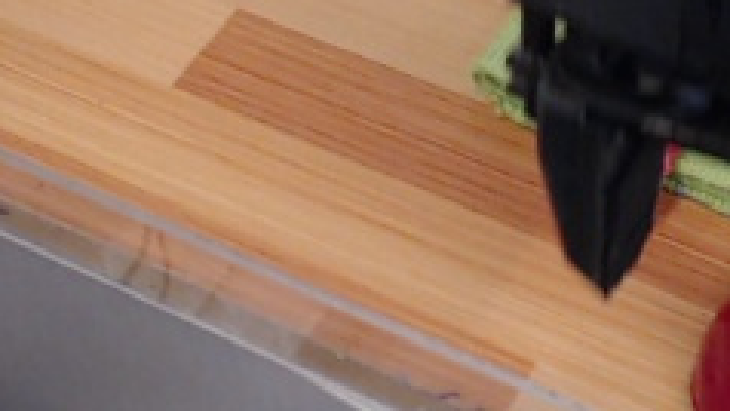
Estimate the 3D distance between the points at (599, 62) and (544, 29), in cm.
1.3
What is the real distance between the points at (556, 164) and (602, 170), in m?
0.010
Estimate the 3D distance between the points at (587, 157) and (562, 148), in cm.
0.5
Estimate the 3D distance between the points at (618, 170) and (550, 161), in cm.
1.3
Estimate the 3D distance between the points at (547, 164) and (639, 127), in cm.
1.9
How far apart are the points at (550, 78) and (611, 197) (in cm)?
2.8
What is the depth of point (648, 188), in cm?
37.4
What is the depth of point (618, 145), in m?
0.346
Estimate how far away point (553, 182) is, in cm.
35.3
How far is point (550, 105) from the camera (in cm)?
34.0
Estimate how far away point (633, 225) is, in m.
0.371
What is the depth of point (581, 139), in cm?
34.1
